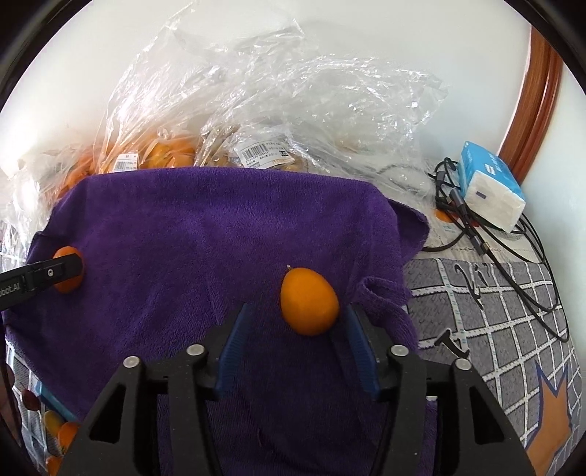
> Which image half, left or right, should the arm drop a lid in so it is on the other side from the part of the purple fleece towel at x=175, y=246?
right
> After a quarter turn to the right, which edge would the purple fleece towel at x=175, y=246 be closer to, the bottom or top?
top
